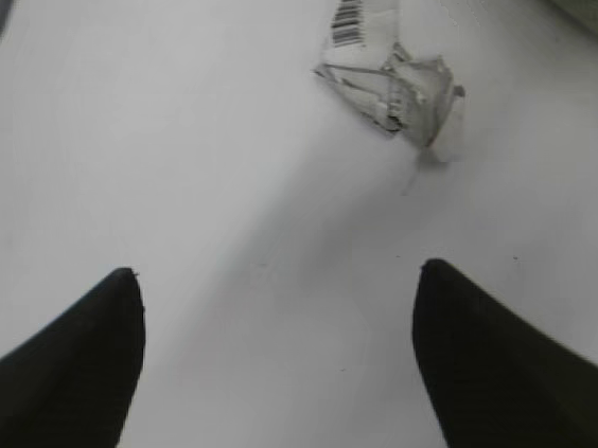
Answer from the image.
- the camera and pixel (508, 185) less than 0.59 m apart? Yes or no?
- Yes
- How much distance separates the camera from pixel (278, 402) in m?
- Roughly 0.274 m
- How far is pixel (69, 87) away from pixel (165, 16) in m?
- Roughly 0.053 m
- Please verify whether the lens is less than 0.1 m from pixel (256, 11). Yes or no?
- No
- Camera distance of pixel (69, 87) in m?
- Roughly 0.227 m
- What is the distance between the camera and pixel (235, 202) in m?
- Roughly 0.244 m
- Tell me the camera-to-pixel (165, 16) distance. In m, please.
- Roughly 0.221 m
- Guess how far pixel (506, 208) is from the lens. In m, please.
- Roughly 0.250 m
